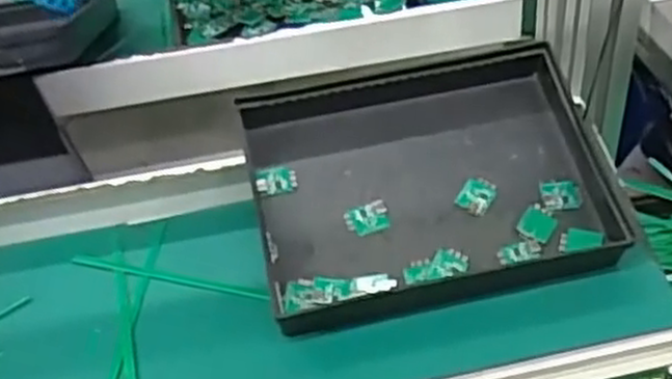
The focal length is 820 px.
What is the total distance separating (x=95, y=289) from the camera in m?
0.550

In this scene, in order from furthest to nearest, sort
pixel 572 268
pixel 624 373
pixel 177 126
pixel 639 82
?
pixel 639 82
pixel 177 126
pixel 572 268
pixel 624 373

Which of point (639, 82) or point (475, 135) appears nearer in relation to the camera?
point (475, 135)

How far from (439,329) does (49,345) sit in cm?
24.3

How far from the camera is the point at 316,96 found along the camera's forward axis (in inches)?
23.02

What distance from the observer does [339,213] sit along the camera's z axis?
54.5 cm

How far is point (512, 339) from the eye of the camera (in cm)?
49.8

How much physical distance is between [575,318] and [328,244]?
16.1 centimetres

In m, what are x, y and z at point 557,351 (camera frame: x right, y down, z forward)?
(0.134, 0.098, 0.489)

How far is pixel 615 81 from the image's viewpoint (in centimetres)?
62.5

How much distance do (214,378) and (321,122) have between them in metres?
0.198

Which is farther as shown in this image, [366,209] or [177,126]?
[177,126]

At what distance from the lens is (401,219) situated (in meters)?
0.541

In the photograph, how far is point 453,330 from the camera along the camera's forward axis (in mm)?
502

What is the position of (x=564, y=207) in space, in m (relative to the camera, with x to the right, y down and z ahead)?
(0.153, 0.012, 0.544)

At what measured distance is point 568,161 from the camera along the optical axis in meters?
0.568

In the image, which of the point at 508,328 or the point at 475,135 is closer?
the point at 508,328

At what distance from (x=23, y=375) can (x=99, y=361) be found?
0.045 m

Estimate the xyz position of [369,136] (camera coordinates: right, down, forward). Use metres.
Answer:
(0.024, -0.038, 0.592)

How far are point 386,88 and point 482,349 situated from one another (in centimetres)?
20.1

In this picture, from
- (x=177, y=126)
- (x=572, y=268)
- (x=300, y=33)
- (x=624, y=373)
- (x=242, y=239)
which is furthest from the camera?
(x=177, y=126)

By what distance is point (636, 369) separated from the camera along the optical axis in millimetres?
468

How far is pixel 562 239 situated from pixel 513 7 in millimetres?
279
